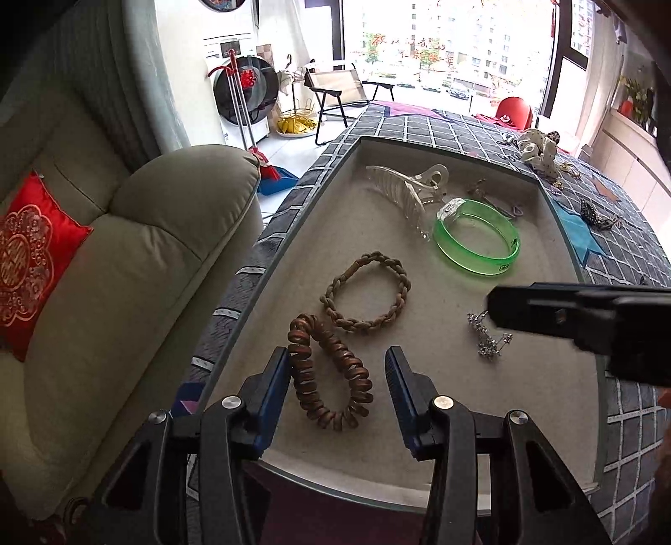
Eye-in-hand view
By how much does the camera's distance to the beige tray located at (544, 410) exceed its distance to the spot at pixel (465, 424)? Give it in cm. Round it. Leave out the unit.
4
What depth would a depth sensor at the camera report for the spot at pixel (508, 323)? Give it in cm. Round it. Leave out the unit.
9
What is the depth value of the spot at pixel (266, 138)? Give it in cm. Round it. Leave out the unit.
171
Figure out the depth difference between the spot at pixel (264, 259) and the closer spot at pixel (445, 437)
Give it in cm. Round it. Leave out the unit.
13
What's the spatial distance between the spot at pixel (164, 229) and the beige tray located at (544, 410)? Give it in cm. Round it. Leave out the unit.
51
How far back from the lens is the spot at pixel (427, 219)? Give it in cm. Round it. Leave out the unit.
20
